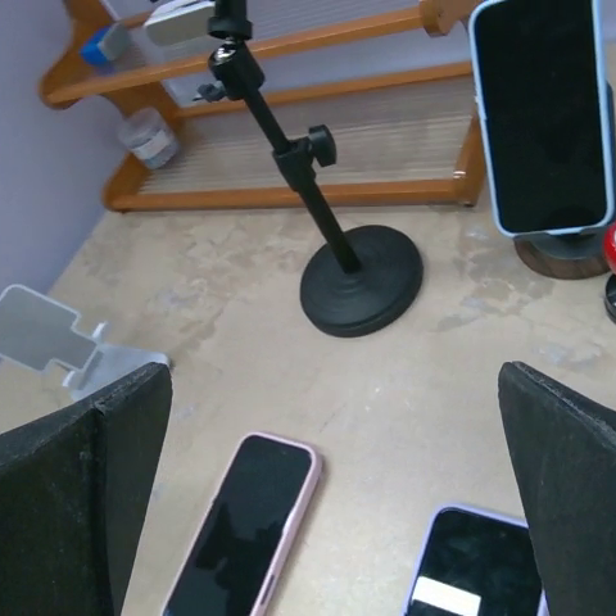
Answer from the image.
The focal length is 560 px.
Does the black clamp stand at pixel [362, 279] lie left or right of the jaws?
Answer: Right
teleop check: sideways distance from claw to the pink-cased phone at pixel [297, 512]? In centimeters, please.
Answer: 3 centimeters to the left
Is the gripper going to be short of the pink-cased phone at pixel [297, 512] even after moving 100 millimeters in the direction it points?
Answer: No
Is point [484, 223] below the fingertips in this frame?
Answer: No
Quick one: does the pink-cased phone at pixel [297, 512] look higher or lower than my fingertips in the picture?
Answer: Lower
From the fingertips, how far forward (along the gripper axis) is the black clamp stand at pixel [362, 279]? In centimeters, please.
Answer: 23 centimeters
